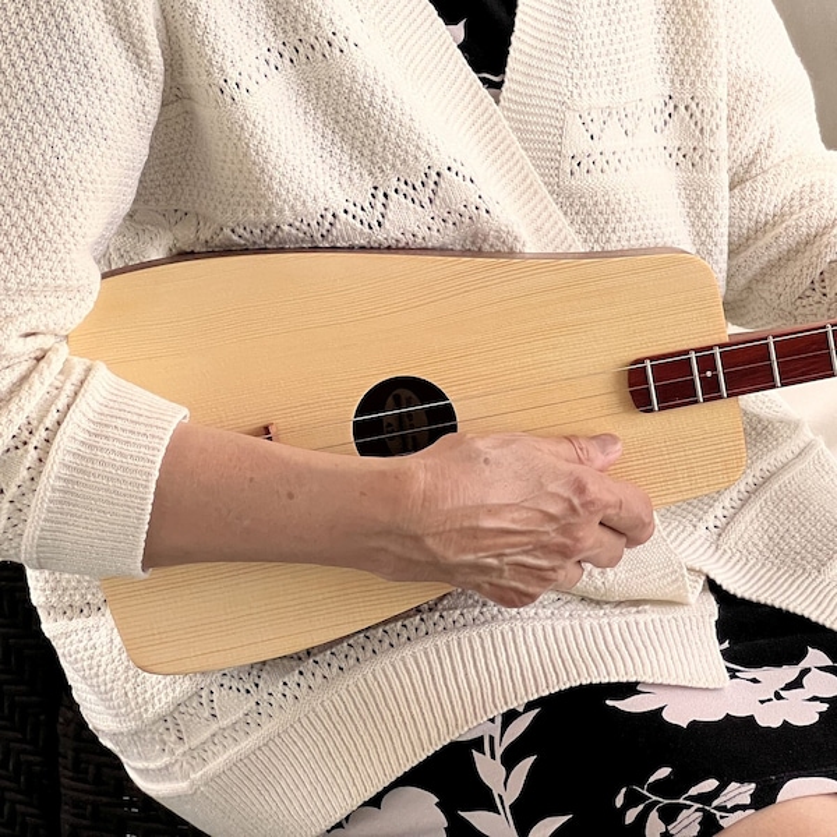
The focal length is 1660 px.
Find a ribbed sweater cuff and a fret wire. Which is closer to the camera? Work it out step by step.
Ribbed sweater cuff: at (101, 481), depth ≈ 79.6 cm
Fret wire: at (696, 377), depth ≈ 88.8 cm
Depths: 79.6 < 88.8
Closer: ribbed sweater cuff
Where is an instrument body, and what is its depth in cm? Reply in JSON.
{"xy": [394, 346], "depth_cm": 89.2}
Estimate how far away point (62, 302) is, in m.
0.82
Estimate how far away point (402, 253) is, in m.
0.90
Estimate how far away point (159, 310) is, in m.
0.89
